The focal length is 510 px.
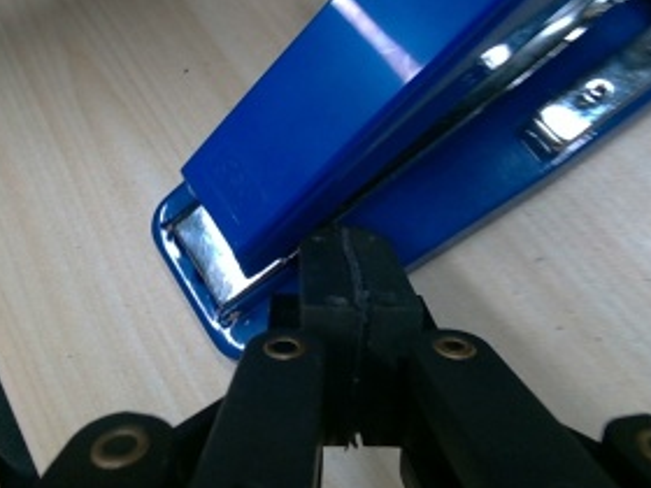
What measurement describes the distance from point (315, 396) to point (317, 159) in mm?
46

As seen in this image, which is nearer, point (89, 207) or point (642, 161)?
point (642, 161)

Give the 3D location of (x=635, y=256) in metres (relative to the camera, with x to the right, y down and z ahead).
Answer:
(0.067, 0.003, 0.113)

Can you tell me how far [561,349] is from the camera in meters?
0.113

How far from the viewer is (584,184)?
0.389ft

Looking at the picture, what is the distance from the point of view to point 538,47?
11.6 cm

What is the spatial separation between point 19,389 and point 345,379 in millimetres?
111

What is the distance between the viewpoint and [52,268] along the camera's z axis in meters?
0.144

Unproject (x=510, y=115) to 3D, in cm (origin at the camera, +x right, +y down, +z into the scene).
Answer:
(4.2, -2.9, 11.6)

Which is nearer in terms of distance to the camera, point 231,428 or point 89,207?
point 231,428

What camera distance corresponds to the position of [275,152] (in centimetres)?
9.5

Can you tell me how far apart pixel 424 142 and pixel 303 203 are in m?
0.038

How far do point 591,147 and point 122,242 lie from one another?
123mm

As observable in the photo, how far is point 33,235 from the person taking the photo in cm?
14.8

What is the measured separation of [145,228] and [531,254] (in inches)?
3.95

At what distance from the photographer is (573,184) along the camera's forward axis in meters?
0.119

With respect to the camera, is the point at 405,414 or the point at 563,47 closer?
the point at 405,414

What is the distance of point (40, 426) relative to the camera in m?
0.135

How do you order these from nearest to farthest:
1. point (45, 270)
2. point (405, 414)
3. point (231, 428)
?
1. point (231, 428)
2. point (405, 414)
3. point (45, 270)

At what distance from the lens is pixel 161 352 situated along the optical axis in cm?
13.2

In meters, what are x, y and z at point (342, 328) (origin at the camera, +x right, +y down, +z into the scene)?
(0.002, 0.013, 0.076)

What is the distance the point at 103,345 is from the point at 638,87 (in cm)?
14.5

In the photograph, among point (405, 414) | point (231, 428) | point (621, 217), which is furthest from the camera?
point (621, 217)
